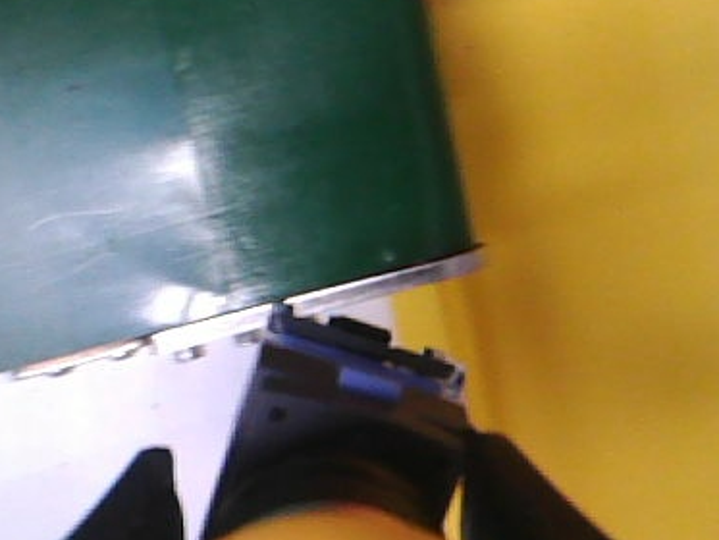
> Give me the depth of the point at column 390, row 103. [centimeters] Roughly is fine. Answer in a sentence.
The distance between the lens and the point at column 390, row 103 is 21 centimeters.
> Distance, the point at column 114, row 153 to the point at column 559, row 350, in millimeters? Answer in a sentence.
Taking depth into account, the point at column 114, row 153 and the point at column 559, row 350 are 151 millimeters apart.
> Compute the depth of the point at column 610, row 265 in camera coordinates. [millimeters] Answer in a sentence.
Measured from the camera, the point at column 610, row 265 is 291 millimeters away.
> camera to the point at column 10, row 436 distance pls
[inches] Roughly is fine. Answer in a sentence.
From the viewpoint of this photo, the point at column 10, row 436 is 11 inches away.
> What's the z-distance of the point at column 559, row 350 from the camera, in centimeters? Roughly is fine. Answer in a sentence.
The z-distance from the camera to the point at column 559, row 350 is 29 centimeters.
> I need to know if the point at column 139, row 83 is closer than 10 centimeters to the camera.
nope
